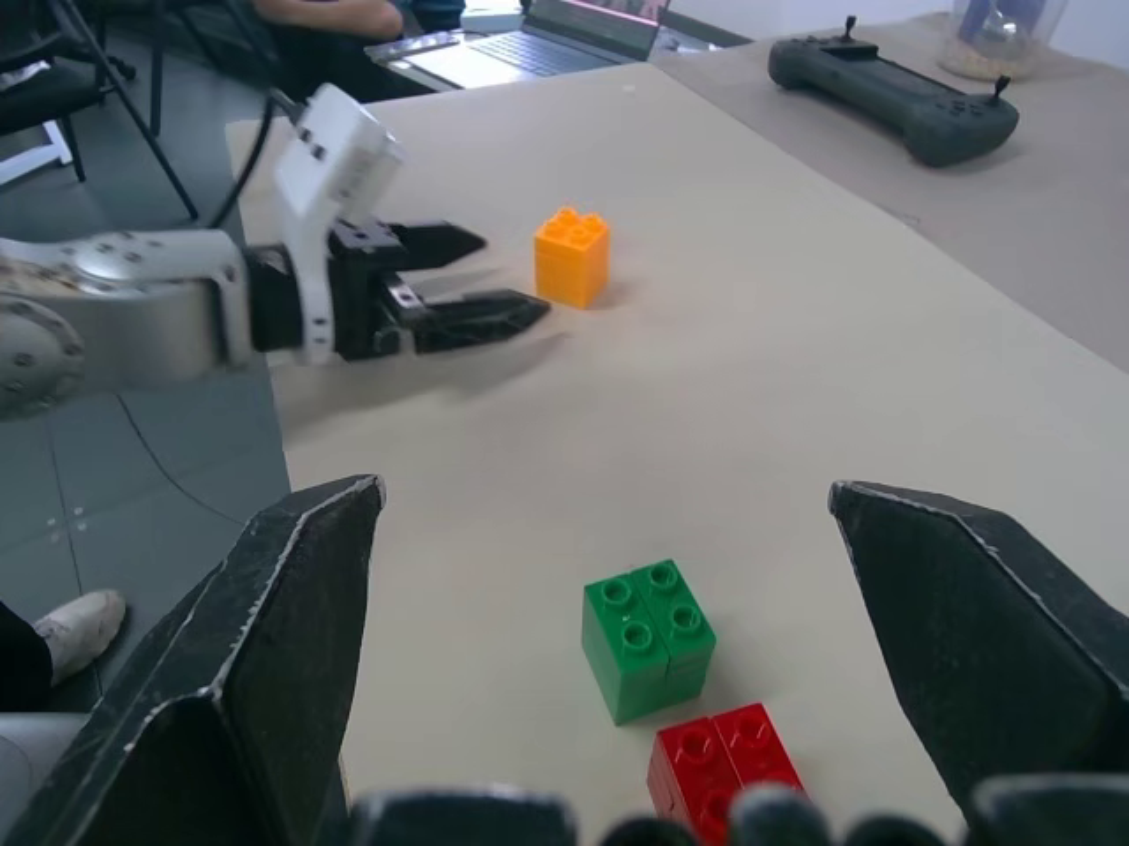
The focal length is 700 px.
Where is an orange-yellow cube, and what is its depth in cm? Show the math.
Position in the image: (570, 245)
Opposite edges: (572, 208), (572, 305)
Size in the image = 305 - 208 = 97 px
Actual size ≈ 5.1 cm
Distance from the camera = focal length * actual size / size in the image = 700 * 5.1 / 97 = 36.8 cm
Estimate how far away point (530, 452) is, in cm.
30.2
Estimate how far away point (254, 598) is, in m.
0.064
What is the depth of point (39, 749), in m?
0.352
